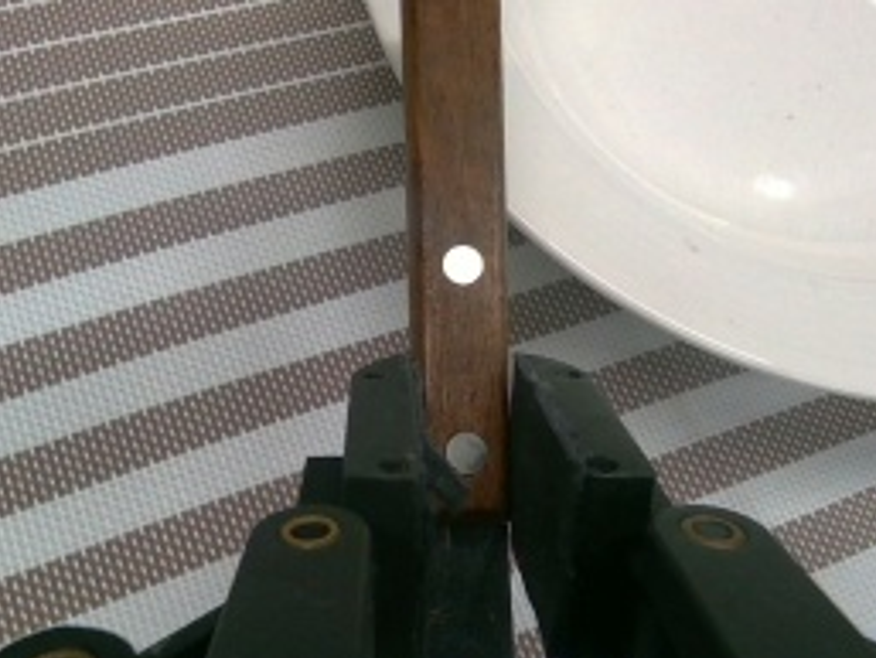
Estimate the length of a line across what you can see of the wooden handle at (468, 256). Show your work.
Real size ≈ 1.2 cm
Edges: (415, 258), (504, 256)
Apparent size = √((504 - 415)² + (258 - 256)²) = 89 px
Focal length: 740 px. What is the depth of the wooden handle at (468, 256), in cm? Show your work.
Depth = focal length · real size / apparent size = 740 · 1.2 / 89 = 10.0 cm
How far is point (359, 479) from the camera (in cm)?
7.6
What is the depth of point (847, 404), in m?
0.171
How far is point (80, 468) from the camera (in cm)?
14.6
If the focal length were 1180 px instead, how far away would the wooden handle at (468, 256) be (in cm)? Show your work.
Depth = focal length · real size / apparent size = 1180 · 1.2 / 89 = 15.9 cm
